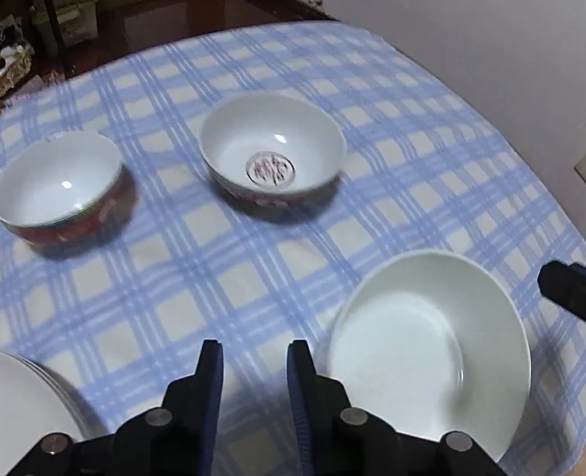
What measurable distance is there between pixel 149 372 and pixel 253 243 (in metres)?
0.120

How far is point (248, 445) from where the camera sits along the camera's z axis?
0.632ft

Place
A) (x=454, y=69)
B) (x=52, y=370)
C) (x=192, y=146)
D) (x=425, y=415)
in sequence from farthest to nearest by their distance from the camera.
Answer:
(x=454, y=69) > (x=192, y=146) > (x=425, y=415) > (x=52, y=370)

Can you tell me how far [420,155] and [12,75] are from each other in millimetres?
1254

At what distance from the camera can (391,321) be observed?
0.803 feet

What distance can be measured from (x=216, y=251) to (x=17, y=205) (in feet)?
0.575

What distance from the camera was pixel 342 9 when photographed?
128.8 cm

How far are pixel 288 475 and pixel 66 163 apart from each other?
300 millimetres

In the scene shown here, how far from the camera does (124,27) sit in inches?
51.64

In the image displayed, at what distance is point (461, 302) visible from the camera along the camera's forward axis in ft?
0.767

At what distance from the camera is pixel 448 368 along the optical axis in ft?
0.772

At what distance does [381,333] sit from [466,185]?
7.95 inches

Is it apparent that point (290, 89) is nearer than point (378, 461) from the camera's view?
No

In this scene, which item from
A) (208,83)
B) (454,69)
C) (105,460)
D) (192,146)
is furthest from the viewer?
(454,69)

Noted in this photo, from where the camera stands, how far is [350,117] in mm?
352

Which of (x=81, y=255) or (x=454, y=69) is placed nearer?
(x=81, y=255)

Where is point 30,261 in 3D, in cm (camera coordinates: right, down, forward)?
(-21.1, 1.6, 22.2)

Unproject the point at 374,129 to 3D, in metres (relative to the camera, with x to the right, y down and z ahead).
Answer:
(0.088, -0.115, 0.348)

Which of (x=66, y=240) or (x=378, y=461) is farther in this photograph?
(x=66, y=240)

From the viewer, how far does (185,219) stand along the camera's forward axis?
0.855ft

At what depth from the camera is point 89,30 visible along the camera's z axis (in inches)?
44.98

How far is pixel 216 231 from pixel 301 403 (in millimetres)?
189

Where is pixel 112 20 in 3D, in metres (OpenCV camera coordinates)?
(-0.880, -1.150, 1.355)
